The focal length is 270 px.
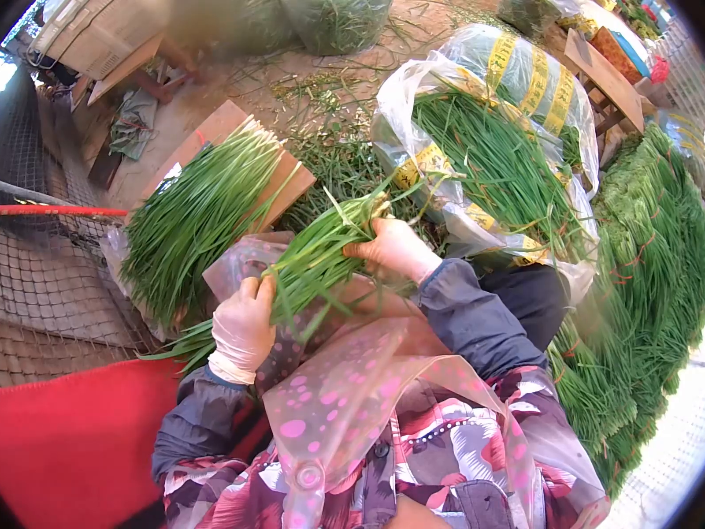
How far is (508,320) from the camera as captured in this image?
29.1 centimetres

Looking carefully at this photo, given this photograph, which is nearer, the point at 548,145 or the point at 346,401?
the point at 346,401

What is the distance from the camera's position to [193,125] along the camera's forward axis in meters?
0.858

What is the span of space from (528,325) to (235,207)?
0.572 meters

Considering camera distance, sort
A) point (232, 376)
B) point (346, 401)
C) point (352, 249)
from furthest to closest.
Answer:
point (352, 249)
point (232, 376)
point (346, 401)

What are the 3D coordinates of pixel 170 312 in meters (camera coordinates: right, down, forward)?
(-0.423, 0.113, 0.521)

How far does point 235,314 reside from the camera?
0.285 meters

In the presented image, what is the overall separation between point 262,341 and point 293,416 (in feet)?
0.349

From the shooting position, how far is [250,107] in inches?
32.98

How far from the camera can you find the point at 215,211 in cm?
46.2

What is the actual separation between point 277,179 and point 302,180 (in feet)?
0.185

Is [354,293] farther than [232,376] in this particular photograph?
Yes

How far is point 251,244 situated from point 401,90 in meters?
0.403

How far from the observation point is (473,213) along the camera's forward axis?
0.483 metres

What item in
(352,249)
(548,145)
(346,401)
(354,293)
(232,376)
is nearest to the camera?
(346,401)

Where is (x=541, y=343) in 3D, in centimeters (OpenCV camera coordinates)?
(32.6, 13.6, 36.7)

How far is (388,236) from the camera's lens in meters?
0.351

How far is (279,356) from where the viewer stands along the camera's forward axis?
0.386 meters

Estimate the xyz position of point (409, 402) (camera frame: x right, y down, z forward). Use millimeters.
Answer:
(53, 125, 221)

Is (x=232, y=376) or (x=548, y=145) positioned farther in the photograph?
(x=548, y=145)

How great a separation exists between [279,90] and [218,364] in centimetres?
94.9

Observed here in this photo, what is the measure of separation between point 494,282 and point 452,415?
0.351m

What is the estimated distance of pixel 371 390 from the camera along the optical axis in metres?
0.232
